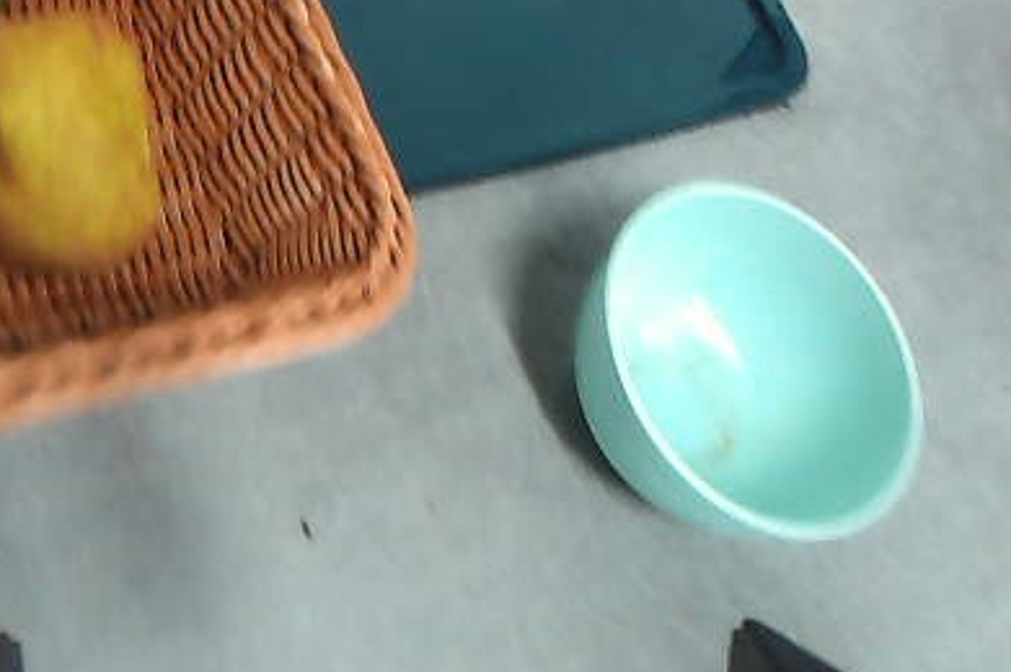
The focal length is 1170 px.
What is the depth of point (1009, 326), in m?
0.513
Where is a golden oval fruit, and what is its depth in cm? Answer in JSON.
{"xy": [58, 135], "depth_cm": 30.7}
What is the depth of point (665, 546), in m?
0.406
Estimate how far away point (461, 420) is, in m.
0.392
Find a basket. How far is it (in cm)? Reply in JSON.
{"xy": [311, 246], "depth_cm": 34.6}
